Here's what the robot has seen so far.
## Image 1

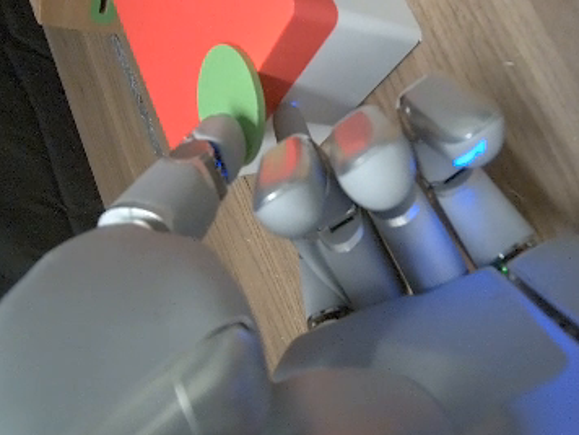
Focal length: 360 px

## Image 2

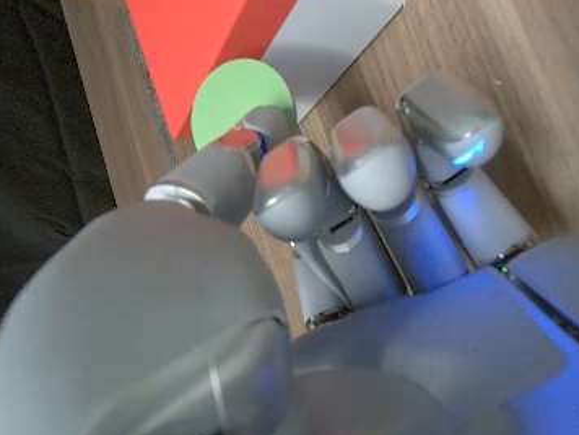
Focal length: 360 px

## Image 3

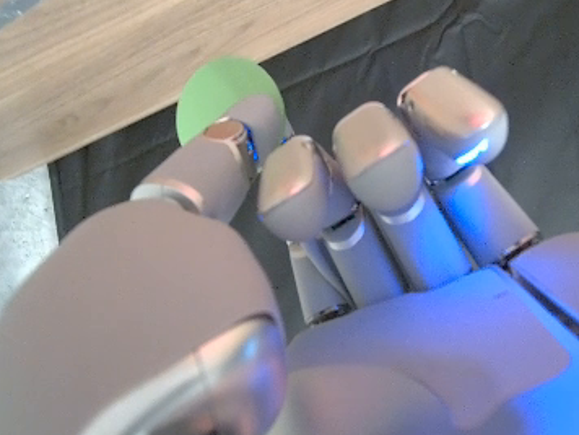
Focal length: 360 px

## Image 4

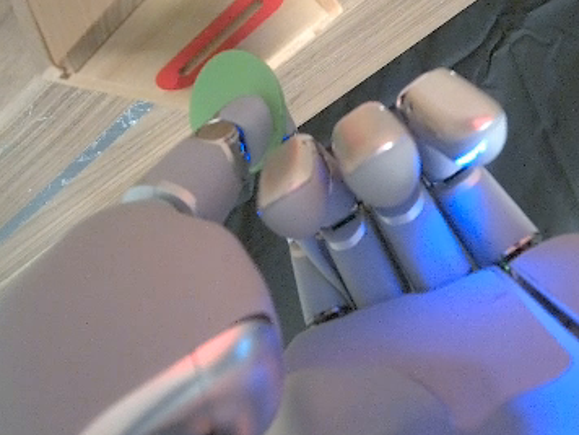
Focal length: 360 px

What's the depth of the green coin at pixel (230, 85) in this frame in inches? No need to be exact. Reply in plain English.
Maybe 5 inches.

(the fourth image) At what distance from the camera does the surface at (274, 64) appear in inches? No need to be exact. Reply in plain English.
Approximately 7 inches.

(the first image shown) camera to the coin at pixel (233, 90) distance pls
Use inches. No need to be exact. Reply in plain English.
Around 6 inches.

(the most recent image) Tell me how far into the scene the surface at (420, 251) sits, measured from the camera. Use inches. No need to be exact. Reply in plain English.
Estimated at 3 inches.

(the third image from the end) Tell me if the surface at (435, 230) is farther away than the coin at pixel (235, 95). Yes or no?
no

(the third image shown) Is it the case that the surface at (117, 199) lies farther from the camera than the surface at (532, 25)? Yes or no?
yes

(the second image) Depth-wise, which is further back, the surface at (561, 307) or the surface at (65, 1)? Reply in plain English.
The surface at (65, 1), it's more distant.

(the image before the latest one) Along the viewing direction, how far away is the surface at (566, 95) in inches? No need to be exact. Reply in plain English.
Close to 15 inches.

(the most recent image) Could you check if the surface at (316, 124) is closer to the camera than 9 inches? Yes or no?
no

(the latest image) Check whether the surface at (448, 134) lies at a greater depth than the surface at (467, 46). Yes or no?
no

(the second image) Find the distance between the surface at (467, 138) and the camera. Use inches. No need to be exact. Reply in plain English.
It's about 3 inches away.

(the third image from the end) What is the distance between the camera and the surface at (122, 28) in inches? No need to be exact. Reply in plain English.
Looks like 19 inches.

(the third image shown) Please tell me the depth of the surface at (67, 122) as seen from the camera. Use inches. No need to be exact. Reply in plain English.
Its depth is about 23 inches.

